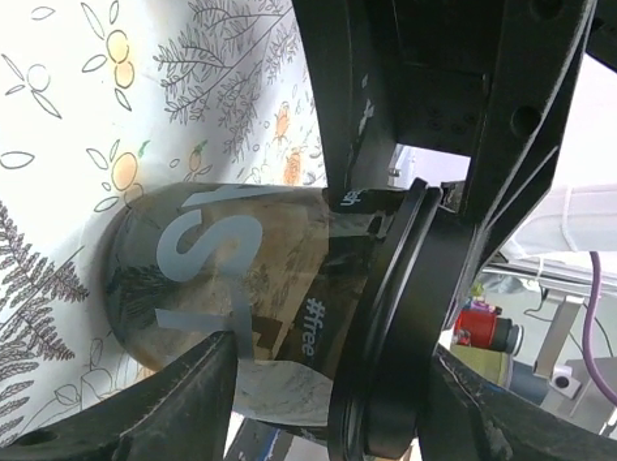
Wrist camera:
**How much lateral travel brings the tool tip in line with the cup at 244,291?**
left: 21 millimetres

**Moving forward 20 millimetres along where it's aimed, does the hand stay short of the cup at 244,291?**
no

